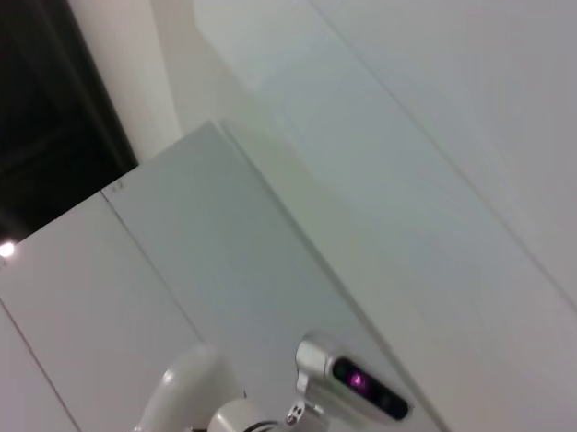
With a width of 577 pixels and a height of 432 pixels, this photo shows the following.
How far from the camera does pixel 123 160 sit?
2.66 metres

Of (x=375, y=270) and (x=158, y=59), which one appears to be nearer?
(x=375, y=270)

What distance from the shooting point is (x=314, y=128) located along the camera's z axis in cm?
88.2

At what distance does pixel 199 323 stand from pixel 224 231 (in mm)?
237

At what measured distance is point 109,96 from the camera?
2330 mm

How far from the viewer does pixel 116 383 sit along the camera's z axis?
137.9 cm

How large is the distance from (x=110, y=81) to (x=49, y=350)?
3.619 ft

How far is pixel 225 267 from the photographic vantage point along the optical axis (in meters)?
1.41

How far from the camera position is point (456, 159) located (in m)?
0.63

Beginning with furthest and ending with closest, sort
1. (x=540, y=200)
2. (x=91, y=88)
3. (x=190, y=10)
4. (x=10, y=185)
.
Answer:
(x=10, y=185) → (x=91, y=88) → (x=190, y=10) → (x=540, y=200)

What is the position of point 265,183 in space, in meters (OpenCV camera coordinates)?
(-0.057, -0.082, 1.409)

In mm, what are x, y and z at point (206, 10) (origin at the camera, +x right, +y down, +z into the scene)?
(-140, -350, 962)

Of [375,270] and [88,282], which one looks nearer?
[375,270]

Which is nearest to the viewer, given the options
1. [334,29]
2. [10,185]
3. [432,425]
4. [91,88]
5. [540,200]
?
[540,200]

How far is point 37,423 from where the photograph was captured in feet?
4.50

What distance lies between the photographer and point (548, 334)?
693 millimetres

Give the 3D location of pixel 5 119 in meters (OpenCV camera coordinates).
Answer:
(-1.315, -0.451, 2.649)

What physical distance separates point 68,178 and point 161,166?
74.46 inches

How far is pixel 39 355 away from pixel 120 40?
34.90 inches

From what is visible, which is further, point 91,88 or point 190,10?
point 91,88

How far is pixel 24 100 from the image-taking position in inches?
102.68

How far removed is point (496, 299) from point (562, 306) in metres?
0.12

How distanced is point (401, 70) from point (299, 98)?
0.27m
